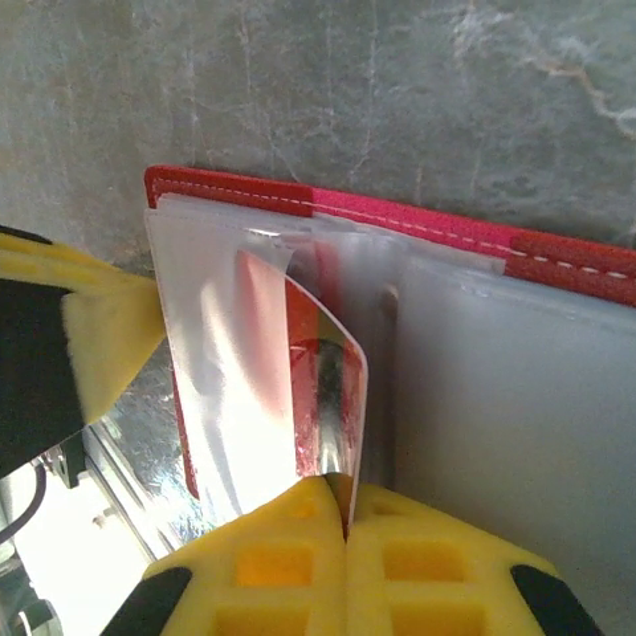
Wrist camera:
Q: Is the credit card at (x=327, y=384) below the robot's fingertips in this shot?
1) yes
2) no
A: 2) no
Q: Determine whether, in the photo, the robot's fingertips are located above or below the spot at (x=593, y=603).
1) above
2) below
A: 1) above
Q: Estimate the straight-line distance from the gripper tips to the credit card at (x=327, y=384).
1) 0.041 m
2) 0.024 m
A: 2) 0.024 m
